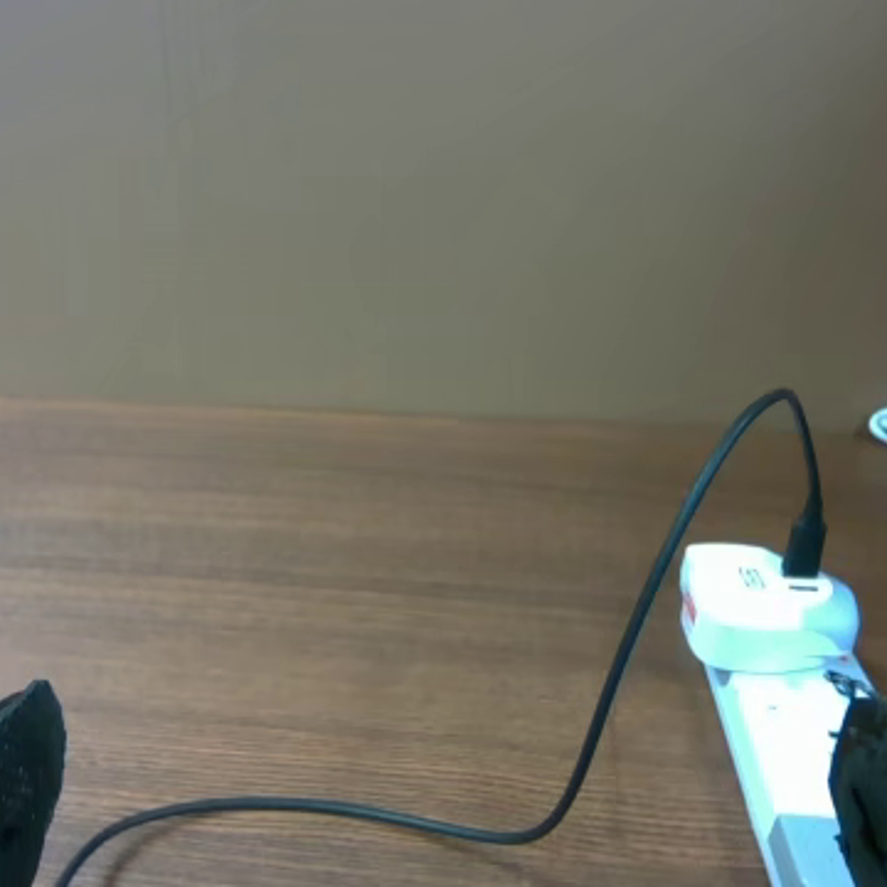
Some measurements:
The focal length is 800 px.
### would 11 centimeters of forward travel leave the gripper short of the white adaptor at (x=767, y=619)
yes

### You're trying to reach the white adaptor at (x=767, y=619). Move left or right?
right

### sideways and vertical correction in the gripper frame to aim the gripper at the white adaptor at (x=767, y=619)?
right 13.0 centimeters, down 13.3 centimeters

